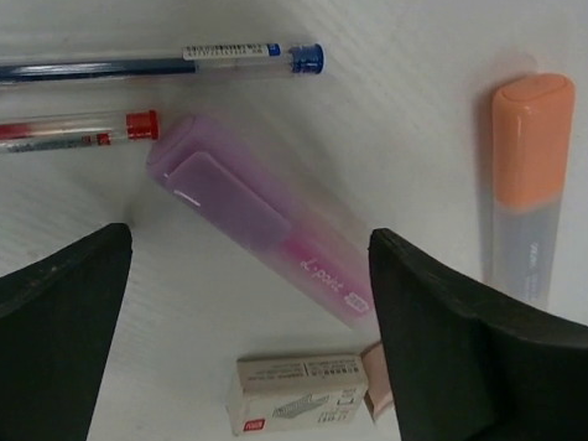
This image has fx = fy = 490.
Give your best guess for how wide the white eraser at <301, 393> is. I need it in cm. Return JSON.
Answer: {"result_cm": 3.2}
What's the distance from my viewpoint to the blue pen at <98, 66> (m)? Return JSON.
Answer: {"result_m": 0.119}
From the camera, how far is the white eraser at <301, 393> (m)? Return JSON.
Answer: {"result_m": 0.192}
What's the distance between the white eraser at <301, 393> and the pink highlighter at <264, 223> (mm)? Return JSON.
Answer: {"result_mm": 88}
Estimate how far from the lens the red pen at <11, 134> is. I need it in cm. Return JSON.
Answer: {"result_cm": 12.5}
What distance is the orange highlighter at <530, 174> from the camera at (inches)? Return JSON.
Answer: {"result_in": 6.0}
